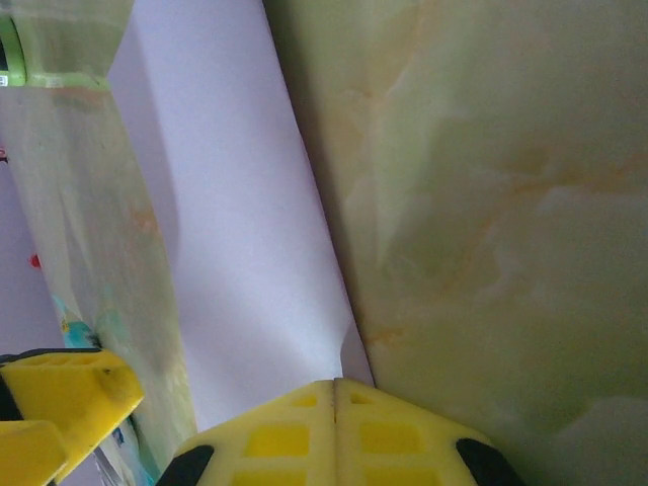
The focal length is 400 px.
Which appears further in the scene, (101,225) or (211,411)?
(101,225)

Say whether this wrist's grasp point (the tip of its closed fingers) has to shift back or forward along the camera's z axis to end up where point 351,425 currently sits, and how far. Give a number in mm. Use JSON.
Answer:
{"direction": "back", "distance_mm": 24}

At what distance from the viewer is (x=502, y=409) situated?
0.06 m

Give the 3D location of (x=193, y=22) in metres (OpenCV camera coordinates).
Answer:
(-0.034, -0.057, 0.101)

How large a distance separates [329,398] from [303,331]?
2.3 centimetres

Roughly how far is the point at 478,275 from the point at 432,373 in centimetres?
2.2

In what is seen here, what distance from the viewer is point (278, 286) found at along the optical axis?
103 millimetres

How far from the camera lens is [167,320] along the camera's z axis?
18.2 cm

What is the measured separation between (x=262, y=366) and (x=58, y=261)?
395 millimetres

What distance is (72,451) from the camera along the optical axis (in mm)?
170

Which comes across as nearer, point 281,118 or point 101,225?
point 281,118

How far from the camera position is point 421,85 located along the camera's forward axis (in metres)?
0.06

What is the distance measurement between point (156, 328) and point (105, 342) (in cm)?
15.4

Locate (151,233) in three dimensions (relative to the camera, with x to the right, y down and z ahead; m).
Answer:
(-0.076, -0.004, 0.170)

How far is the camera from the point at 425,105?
61 mm

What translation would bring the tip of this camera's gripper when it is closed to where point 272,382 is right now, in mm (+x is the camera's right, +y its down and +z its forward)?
(-18, 5, 26)

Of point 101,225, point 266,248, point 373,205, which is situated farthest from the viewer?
point 101,225

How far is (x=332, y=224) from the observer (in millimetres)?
84

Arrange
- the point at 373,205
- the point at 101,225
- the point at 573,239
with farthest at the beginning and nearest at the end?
the point at 101,225 → the point at 373,205 → the point at 573,239

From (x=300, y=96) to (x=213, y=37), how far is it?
0.113 ft

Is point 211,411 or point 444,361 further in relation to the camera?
point 211,411

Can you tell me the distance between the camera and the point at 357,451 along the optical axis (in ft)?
0.20

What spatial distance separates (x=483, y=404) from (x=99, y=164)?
214 millimetres

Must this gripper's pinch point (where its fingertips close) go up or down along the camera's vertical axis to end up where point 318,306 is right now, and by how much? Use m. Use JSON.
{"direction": "up", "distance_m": 0.022}

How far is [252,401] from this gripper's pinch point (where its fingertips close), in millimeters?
51

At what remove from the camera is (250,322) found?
4.71 inches

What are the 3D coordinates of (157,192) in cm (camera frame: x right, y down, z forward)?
(-6.6, -2.0, 15.3)
